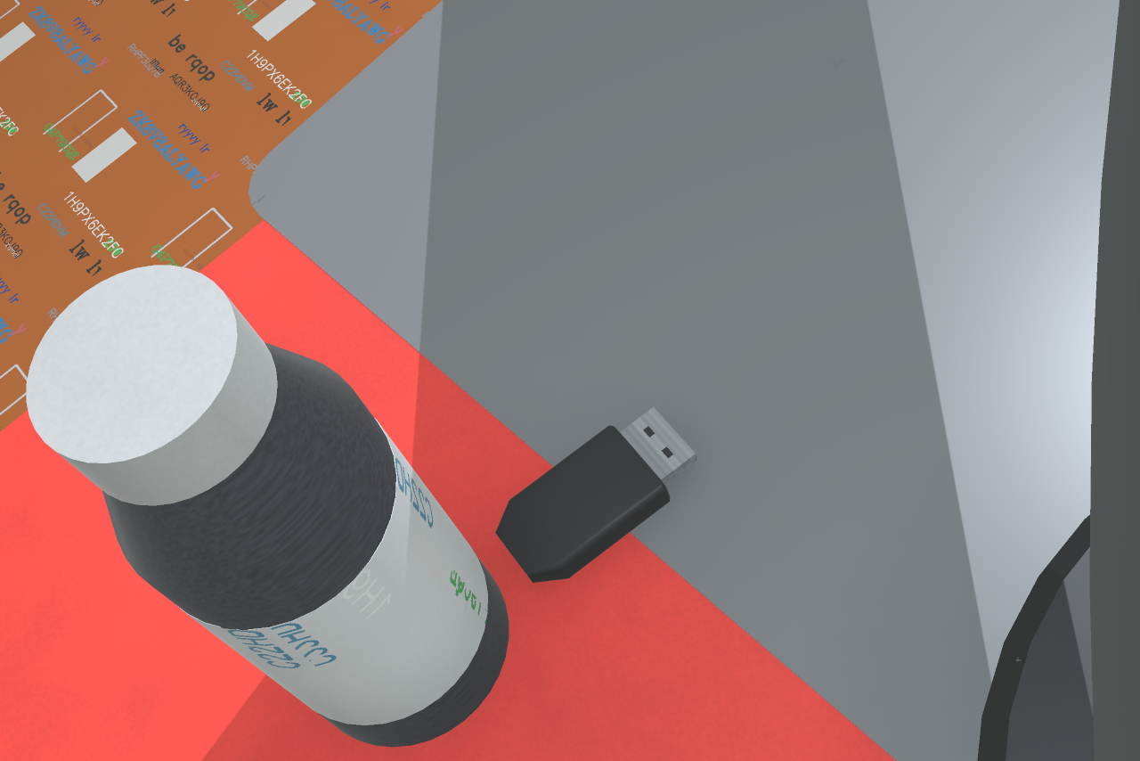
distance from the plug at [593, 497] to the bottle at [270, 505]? 0.093 meters
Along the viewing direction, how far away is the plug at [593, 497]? 0.279 meters
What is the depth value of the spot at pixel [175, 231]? 1.467 meters
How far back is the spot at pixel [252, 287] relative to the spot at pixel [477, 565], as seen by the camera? 0.070 meters
